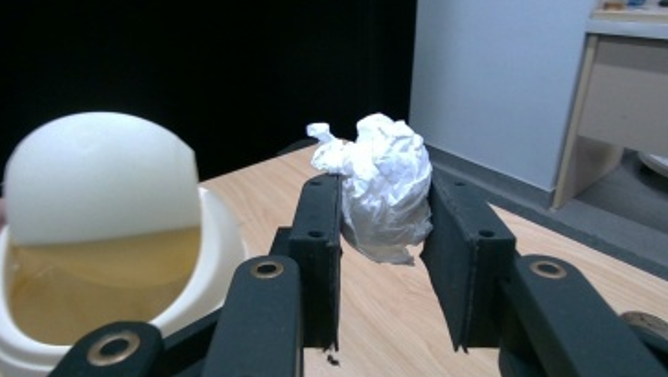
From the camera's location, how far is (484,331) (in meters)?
0.075

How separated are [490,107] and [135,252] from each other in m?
1.563

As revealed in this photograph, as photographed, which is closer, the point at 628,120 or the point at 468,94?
the point at 628,120

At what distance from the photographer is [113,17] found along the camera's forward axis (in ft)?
3.024

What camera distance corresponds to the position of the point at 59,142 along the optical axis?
0.648ft

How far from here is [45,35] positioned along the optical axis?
850mm

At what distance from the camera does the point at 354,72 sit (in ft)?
4.820

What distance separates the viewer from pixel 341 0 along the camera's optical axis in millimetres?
1313

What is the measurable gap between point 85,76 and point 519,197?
4.948 feet

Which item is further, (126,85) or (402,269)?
(126,85)

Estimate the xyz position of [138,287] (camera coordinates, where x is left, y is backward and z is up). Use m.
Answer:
(0.115, -0.242, -0.059)

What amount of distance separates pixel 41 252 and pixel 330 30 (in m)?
1.268

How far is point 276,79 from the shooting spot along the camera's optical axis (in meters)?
1.289

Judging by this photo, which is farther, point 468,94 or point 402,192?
point 468,94

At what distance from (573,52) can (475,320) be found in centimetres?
147.5

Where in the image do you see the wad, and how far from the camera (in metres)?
(381,184), 0.090 metres

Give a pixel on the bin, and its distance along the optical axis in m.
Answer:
[19, 328], 0.201 m

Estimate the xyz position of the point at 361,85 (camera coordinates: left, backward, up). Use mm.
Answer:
(-107, -1512, 392)

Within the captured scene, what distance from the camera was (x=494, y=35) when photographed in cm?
143.2
